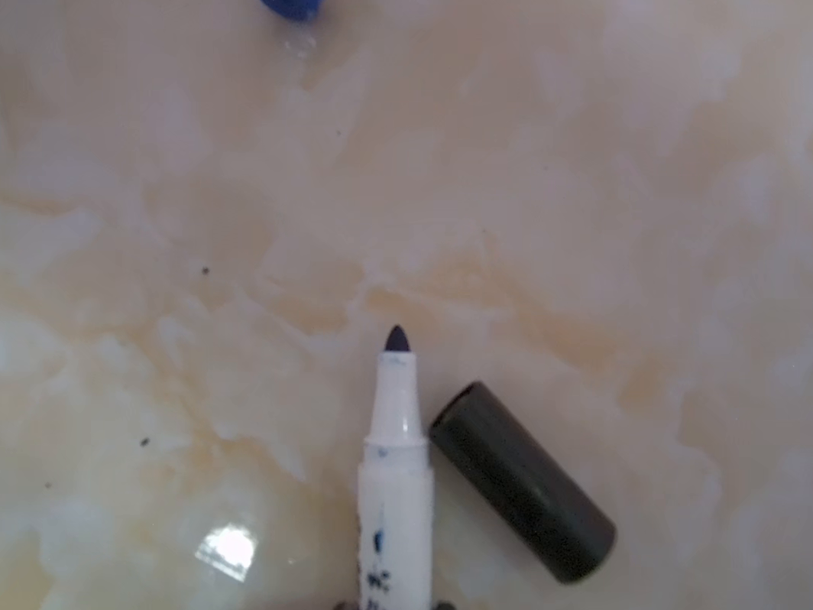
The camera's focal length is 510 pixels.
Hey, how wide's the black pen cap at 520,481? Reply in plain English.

For the black pen cap at 520,481, the width is 1.3 centimetres.

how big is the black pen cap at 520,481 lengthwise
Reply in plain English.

A ruler laid along the black pen cap at 520,481 would read about 3.8 centimetres.

